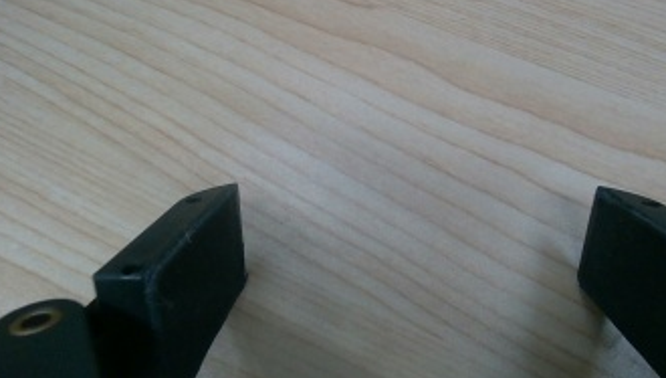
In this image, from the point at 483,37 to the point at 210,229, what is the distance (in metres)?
0.104

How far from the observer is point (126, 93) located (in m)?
0.133

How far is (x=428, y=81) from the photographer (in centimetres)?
12.7

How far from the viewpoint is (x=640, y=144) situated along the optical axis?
0.366ft

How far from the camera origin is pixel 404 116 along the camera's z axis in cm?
12.2

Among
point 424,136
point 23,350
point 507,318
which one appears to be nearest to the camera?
point 23,350

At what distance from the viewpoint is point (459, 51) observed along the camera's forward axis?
0.433 ft

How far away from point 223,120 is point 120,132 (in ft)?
0.093

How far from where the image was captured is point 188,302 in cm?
7.0

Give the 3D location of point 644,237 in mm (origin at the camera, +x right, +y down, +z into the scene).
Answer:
(52, 8, 68)

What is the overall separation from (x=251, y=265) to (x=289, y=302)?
1.3cm

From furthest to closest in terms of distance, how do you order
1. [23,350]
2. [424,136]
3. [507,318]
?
[424,136]
[507,318]
[23,350]

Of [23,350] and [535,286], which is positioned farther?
[535,286]

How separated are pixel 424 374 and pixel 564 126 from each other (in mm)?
76

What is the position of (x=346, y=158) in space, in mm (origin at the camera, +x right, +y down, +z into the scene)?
(4, -8, 117)

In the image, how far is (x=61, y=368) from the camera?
0.052 m

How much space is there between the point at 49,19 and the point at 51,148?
0.054 m

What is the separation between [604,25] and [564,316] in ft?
0.318

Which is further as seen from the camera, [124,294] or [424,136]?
[424,136]

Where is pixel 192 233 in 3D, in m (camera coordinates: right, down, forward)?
(-0.022, 0.007, 0.072)

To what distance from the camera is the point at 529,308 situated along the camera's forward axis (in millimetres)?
94

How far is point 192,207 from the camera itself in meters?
0.080

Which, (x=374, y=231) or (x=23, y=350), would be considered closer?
(x=23, y=350)
